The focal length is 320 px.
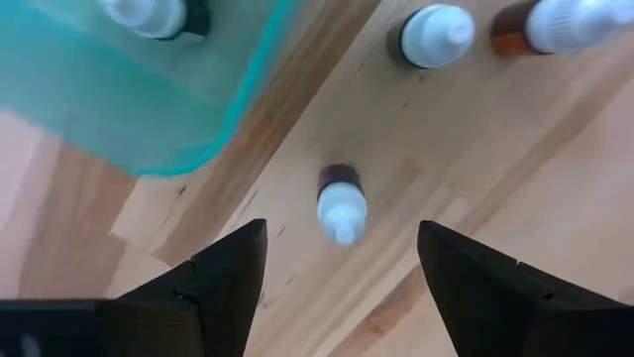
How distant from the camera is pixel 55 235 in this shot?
6.10 inches

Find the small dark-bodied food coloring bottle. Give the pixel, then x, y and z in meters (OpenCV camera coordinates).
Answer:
[341, 201], at (0.007, 0.007, 0.104)

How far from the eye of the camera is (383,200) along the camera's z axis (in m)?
0.146

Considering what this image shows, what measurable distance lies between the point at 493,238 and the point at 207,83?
14.7 cm

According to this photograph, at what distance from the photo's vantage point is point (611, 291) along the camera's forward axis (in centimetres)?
16.1

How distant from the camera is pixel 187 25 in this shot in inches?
4.09

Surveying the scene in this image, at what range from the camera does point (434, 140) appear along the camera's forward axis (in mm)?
137

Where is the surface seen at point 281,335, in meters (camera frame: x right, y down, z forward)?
(-0.021, 0.084, 0.173)

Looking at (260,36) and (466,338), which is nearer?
(466,338)

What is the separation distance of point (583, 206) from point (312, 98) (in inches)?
5.25

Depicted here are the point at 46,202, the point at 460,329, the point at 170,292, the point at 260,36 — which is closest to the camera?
the point at 170,292

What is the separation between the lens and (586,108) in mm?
131

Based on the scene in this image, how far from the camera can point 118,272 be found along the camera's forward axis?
0.161 m

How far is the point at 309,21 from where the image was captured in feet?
0.401

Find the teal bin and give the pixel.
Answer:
(149, 89)

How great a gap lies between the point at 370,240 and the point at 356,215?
0.178 ft

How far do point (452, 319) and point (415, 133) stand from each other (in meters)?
0.076

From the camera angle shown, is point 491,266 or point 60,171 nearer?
point 491,266

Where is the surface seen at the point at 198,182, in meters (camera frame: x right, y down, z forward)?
(-0.055, 0.001, 0.145)
